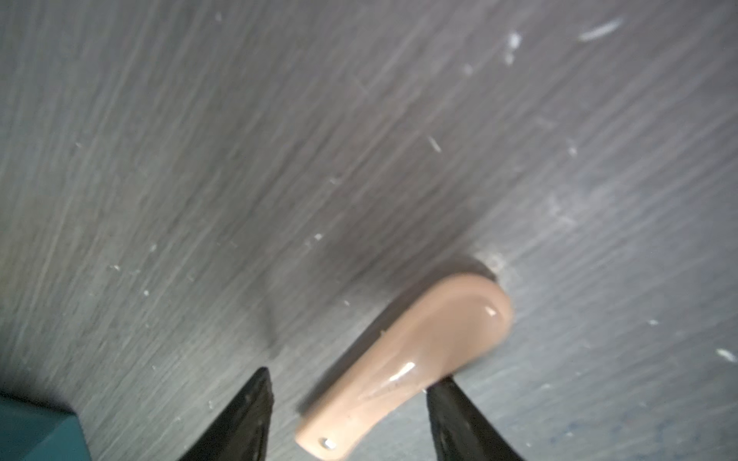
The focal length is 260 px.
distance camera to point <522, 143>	6.5 cm.
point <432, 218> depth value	7.5 cm.
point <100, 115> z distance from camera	8.1 cm.
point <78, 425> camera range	14.8 cm.
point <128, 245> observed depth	9.7 cm.
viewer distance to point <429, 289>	8.3 cm.
